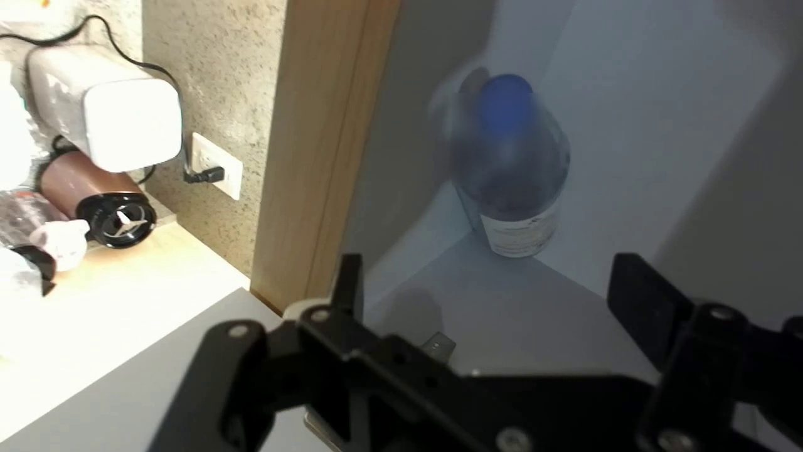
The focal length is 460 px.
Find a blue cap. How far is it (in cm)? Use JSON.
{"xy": [505, 105], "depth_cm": 25.0}
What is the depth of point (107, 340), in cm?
64.1
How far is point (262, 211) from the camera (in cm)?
29.9
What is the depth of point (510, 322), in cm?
40.0
